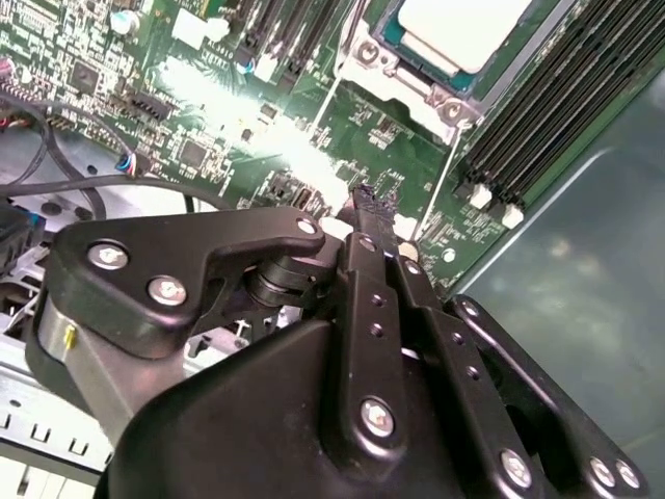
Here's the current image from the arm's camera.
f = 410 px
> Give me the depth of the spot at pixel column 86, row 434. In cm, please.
approx. 20.1 centimetres
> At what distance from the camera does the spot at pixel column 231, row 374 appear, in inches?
approx. 2.6 inches
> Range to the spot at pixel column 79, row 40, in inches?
approx. 7.2 inches
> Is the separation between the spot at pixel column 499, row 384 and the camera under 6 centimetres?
nope
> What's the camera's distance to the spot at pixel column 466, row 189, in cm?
approx. 19.3 centimetres
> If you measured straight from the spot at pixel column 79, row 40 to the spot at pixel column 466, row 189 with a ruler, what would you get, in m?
approx. 0.189 metres
